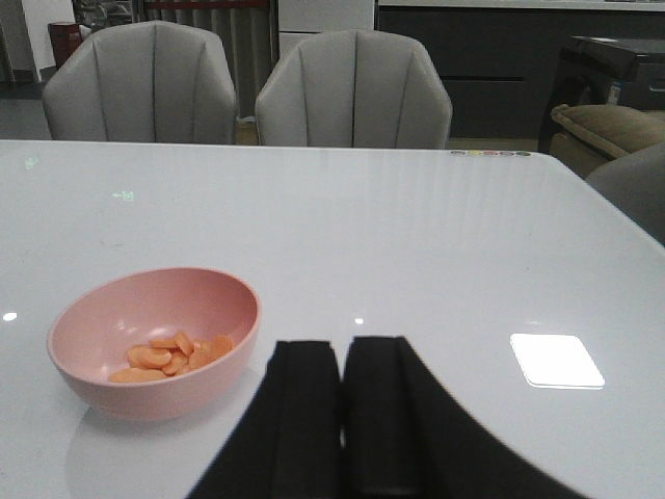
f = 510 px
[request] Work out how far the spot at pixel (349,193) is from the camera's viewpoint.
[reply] around 0.712 meters
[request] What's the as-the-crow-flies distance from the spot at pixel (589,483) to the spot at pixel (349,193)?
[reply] around 0.475 meters
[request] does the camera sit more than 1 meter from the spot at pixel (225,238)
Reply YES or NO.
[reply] NO
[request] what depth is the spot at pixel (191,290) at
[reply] around 0.404 meters
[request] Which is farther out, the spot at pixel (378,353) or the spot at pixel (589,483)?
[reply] the spot at pixel (589,483)
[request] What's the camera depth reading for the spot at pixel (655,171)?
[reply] around 0.695 meters
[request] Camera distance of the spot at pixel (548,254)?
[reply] around 0.563 meters
